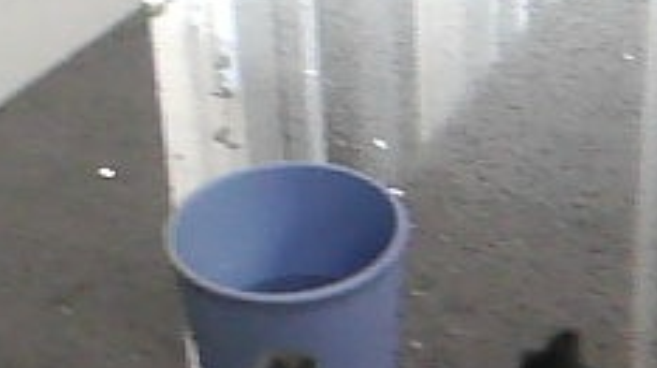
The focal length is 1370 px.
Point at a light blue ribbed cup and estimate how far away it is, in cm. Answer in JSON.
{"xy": [287, 254], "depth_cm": 50.2}
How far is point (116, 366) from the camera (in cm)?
55.0
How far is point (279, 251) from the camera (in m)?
0.500
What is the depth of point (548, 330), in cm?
57.0
